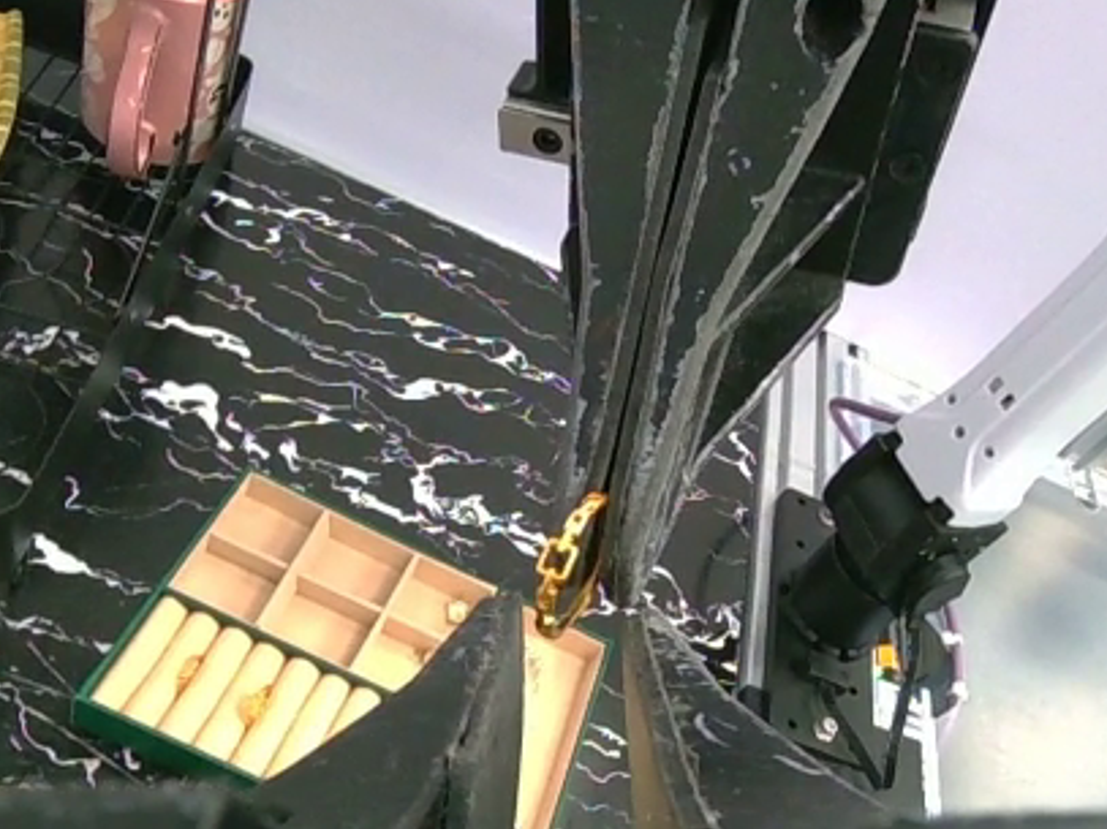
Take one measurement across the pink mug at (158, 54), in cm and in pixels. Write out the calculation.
Physical span ≈ 8.0 cm
Edges: (84, 40), (228, 67)
Apparent span = √((228 - 84)² + (67 - 40)²) = 147 px
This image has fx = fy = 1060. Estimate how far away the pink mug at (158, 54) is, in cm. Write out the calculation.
Distance from the camera = focal length · physical span / apparent span = 1060 · 8.0 / 147 = 57.7 cm
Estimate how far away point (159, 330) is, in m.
0.614
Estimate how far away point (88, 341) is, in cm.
58.9
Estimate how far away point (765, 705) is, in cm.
60.8
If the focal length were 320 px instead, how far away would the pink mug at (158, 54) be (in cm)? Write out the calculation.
Distance from the camera = focal length · physical span / apparent span = 320 · 8.0 / 147 = 17.4 cm
